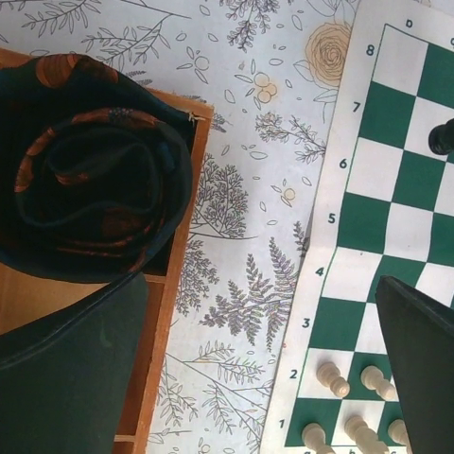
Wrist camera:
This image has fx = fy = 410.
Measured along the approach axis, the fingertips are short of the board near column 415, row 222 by 0.110 m.
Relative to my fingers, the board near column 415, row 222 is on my right.
